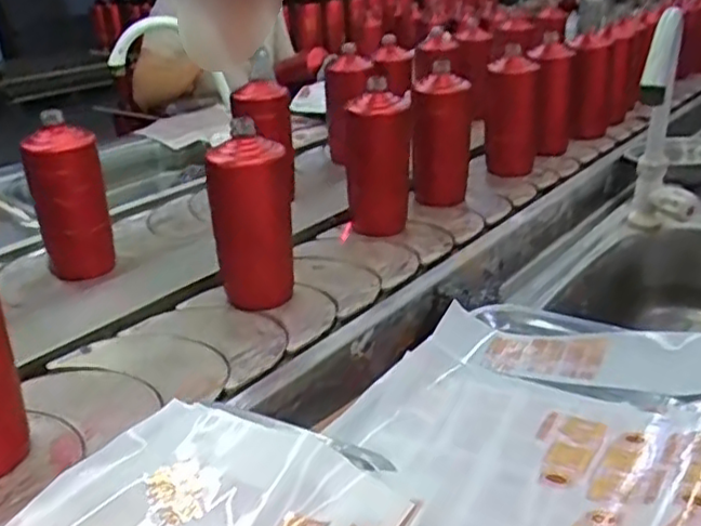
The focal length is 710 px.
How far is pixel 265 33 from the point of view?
167.9cm

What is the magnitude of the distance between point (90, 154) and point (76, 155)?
15 millimetres

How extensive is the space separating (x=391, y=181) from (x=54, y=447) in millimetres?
497

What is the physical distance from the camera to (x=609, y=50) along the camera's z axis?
1.162 meters

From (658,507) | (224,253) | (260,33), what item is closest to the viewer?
(658,507)

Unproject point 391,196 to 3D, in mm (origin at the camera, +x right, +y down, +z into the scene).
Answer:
(51, -84, 900)

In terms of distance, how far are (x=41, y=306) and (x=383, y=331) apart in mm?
382

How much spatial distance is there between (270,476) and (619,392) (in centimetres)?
32.4

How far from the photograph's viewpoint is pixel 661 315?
3.006ft

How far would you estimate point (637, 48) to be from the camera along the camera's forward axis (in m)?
1.133

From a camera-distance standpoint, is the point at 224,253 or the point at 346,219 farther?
the point at 346,219

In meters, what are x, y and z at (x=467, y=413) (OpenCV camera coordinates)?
(0.100, 0.129, 0.609)

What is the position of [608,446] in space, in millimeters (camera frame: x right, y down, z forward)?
(198, 141, 546)

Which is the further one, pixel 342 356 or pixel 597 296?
pixel 597 296

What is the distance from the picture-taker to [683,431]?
0.546 metres

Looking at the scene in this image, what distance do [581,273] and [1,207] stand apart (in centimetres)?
90.6

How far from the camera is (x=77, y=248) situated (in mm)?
819

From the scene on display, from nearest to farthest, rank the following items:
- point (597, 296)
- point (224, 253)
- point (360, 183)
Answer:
point (224, 253)
point (360, 183)
point (597, 296)

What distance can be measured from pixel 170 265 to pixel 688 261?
2.370 ft

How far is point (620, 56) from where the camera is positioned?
1156 millimetres

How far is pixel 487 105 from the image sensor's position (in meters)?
1.091

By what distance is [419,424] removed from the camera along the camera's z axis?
1.948 ft

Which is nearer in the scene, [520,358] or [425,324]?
[520,358]
